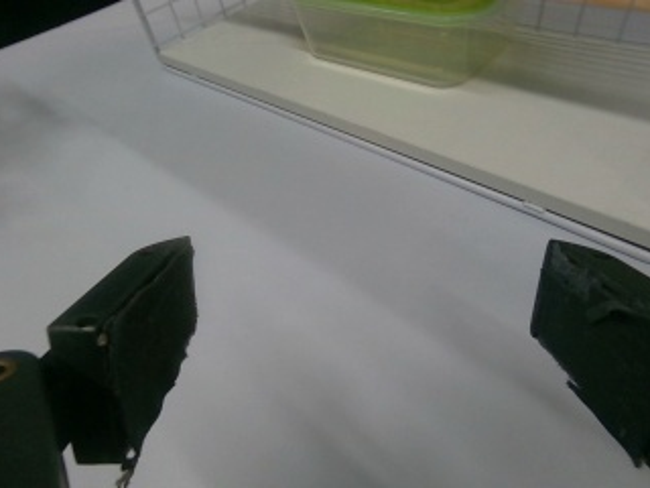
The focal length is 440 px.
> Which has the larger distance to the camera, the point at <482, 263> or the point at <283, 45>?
the point at <283, 45>
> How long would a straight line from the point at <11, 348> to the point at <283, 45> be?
280 mm
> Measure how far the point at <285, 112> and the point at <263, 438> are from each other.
215 mm
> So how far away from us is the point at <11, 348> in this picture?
202 mm
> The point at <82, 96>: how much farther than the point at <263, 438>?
219 mm
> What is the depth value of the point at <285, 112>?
302 mm
